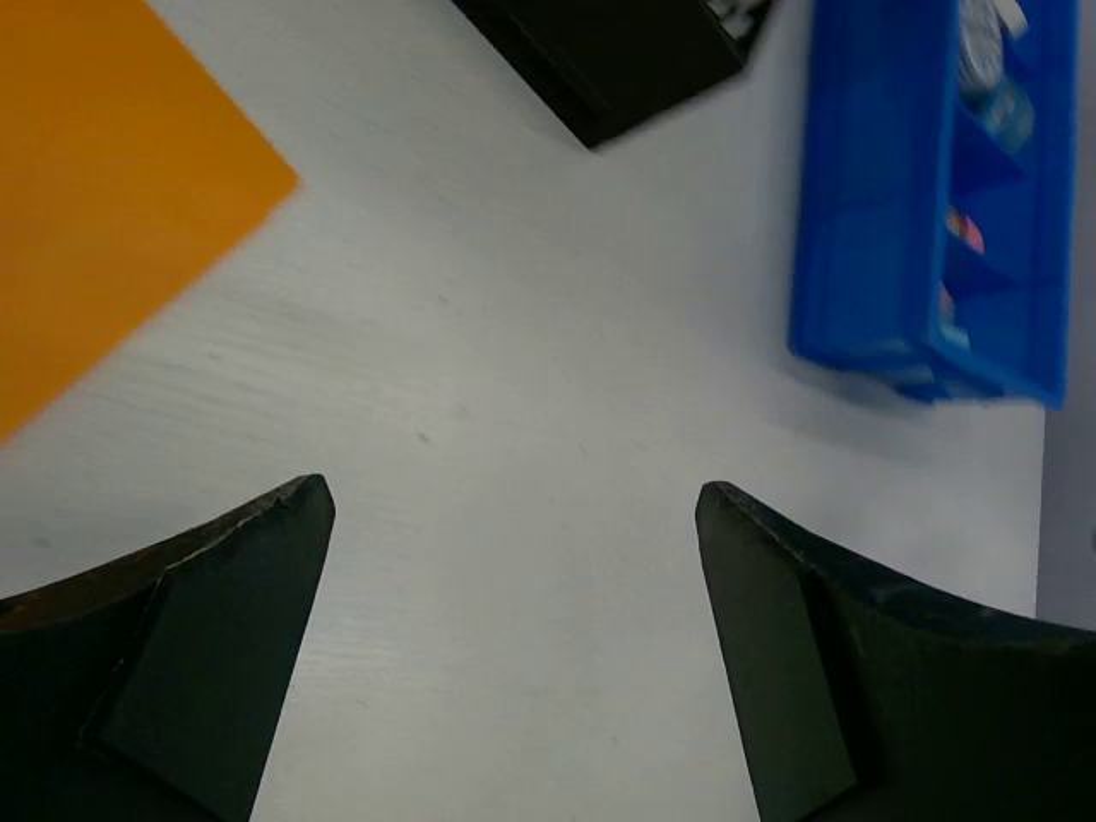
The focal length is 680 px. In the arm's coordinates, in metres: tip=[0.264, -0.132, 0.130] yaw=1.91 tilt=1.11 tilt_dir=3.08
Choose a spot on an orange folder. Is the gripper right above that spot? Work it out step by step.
Orange folder: at (134, 172)
Spot straight below the gripper: (323, 486)
Offset right in the picture ≈ -0.064 m
Offset up in the picture ≈ 0.097 m
Picture right, in the arm's axes = (cos(yaw), sin(yaw)) = (cos(1.91), sin(1.91)) = (-0.333, 0.943)
Picture up, in the arm's axes = (-sin(yaw), cos(yaw)) = (-0.943, -0.333)
Move = offset right * picture right + offset up * picture up = -0.064 * (-0.333, 0.943) + 0.097 * (-0.943, -0.333) = (-0.070, -0.093) m
Goal = tip + move = (0.264, -0.132) + (-0.070, -0.093) = (0.194, -0.225) m
Distance to move = sqrt((-0.070)^2 + (-0.093)^2) = 0.116 m
Lined up (within 0.02 m)? 0.116 >= 0.02, so no
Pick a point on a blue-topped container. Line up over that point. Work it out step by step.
Blue-topped container: at (899, 153)
Spot straight below the gripper: (323, 486)
Offset right in the picture ≈ 0.289 m
Offset up in the picture ≈ 0.182 m
Picture right, in the arm's axes = (cos(yaw), sin(yaw)) = (cos(1.91), sin(1.91)) = (-0.333, 0.943)
Picture up, in the arm's axes = (-sin(yaw), cos(yaw)) = (-0.943, -0.333)
Move = offset right * picture right + offset up * picture up = 0.289 * (-0.333, 0.943) + 0.182 * (-0.943, -0.333) = (-0.268, 0.212) m
Goal = tip + move = (0.264, -0.132) + (-0.268, 0.212) = (-0.004, 0.080) m
Distance to move = sqrt((-0.268)^2 + 0.212^2) = 0.342 m
Lined up to begin with (within 0.02 m)? 0.342 >= 0.02, so no
